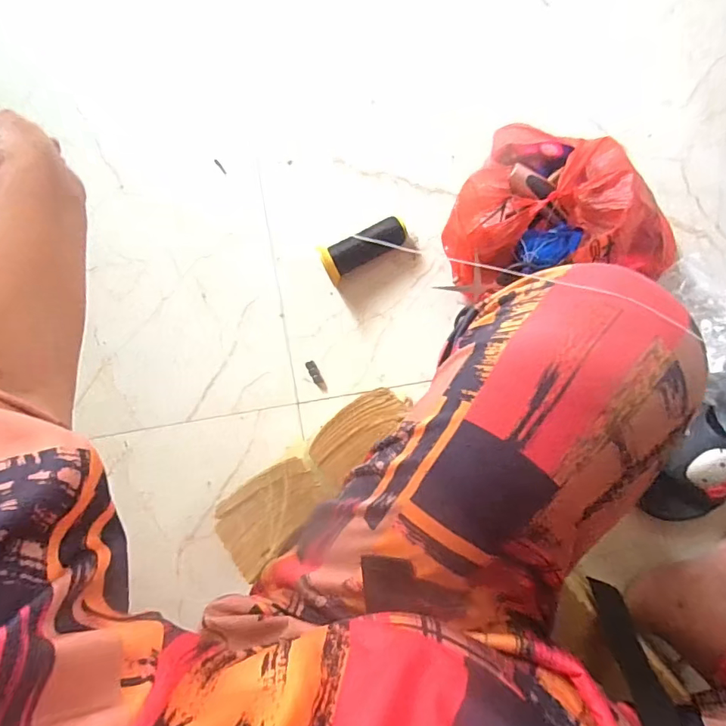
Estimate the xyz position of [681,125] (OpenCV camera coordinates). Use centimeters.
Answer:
(42.6, -31.8, 65.8)

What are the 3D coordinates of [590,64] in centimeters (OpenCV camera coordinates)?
(31.4, -41.2, 67.8)

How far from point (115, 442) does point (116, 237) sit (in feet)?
1.029

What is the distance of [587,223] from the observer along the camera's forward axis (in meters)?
0.588

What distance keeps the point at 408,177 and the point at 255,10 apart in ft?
1.448

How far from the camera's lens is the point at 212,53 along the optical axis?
836mm

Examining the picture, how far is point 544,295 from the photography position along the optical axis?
10.39 inches

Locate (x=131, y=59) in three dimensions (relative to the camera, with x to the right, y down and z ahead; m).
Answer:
(-0.405, -0.531, 0.859)

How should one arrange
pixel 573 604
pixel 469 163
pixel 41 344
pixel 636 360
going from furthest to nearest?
pixel 469 163, pixel 573 604, pixel 41 344, pixel 636 360

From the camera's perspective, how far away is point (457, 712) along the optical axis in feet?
0.683

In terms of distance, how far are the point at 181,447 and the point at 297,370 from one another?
21.7cm

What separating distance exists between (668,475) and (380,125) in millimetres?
608

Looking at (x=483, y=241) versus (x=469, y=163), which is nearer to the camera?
(x=483, y=241)

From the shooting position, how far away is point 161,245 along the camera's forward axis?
2.511ft

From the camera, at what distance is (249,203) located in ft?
2.454

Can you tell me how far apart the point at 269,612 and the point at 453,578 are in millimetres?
140

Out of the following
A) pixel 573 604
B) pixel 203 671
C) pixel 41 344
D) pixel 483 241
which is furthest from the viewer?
pixel 483 241

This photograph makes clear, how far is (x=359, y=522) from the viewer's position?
332mm

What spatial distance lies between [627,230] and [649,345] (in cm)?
39.0

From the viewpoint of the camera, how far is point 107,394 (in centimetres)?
75.3

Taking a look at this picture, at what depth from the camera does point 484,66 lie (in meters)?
0.707

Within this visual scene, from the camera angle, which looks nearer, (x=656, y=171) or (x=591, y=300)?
(x=591, y=300)
